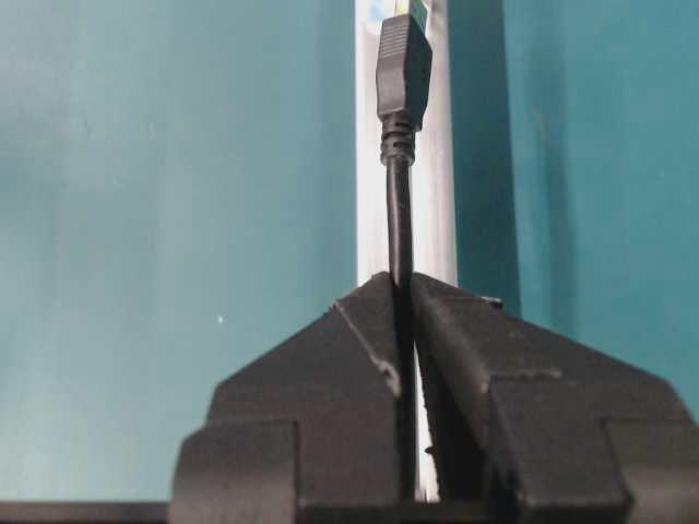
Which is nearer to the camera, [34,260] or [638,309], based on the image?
[638,309]

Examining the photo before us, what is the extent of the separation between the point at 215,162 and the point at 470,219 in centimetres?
9.2

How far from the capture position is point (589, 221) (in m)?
0.233

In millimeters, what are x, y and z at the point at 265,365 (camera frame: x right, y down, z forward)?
(-10, 12, 90)

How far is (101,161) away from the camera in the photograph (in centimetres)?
25.8

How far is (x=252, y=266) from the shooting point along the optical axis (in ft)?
0.795

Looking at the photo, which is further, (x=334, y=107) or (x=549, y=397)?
(x=334, y=107)

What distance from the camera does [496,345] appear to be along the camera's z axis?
0.096m

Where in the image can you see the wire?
(401,209)

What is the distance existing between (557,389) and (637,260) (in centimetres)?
16.4

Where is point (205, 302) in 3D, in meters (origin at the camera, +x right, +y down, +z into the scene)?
(-0.047, 0.010, 0.241)

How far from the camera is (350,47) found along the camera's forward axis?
257mm

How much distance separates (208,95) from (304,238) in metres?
0.066

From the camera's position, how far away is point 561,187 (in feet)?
0.776

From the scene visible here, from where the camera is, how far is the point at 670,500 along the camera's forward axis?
0.066m

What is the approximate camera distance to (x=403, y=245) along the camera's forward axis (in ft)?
0.506

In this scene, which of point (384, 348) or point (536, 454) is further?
point (384, 348)
